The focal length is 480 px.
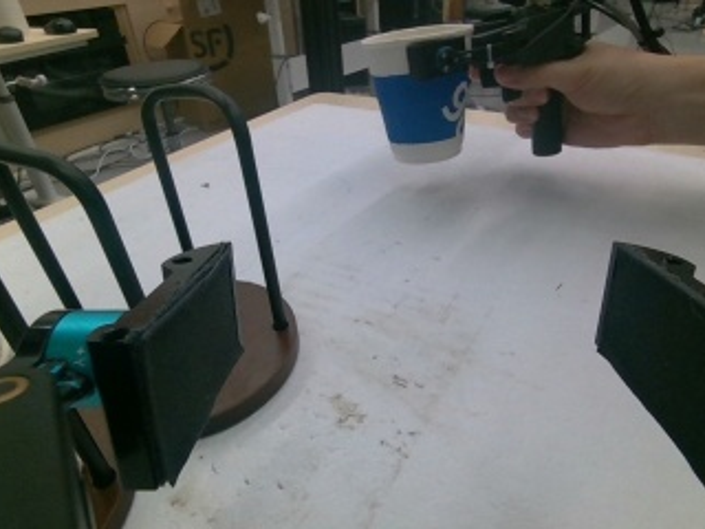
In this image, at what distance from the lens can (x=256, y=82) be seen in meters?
2.51

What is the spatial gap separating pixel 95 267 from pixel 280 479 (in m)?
0.23

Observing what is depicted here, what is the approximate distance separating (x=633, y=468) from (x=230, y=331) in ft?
0.58

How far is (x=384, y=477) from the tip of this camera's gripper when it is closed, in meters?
0.11

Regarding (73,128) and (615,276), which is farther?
(73,128)

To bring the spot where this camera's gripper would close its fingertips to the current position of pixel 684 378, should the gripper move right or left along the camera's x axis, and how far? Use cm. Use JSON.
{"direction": "right", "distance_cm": 3.8}

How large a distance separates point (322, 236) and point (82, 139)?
254.6cm

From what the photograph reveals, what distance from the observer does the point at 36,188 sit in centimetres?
181.3

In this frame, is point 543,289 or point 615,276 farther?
point 543,289

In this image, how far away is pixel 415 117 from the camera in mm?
355

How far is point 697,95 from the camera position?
308mm

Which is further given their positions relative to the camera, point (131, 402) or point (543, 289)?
point (543, 289)

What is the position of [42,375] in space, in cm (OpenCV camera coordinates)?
(-4.1, 1.5, 6.6)

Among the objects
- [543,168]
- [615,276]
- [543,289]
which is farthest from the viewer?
[543,168]

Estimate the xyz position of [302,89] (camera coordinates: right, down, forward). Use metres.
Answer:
(-0.229, -0.822, 2.254)

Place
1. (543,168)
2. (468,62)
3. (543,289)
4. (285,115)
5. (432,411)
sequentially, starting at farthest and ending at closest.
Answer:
(285,115), (543,168), (468,62), (543,289), (432,411)

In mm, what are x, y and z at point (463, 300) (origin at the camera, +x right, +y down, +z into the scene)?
(67, 22, 282)

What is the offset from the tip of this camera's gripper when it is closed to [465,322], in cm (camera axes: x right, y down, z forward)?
(4.8, 2.5, 15.3)

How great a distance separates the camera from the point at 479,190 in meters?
0.40

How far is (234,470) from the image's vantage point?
202 millimetres

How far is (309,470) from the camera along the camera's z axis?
7.82 inches

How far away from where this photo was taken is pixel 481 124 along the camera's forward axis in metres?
0.55

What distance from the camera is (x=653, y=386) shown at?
0.271ft

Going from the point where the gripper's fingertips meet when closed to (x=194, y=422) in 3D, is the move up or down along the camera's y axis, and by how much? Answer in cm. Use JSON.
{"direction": "down", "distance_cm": 2.0}

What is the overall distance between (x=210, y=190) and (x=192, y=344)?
1.244ft

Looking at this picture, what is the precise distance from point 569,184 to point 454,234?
0.448ft

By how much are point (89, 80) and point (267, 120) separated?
2.21 meters
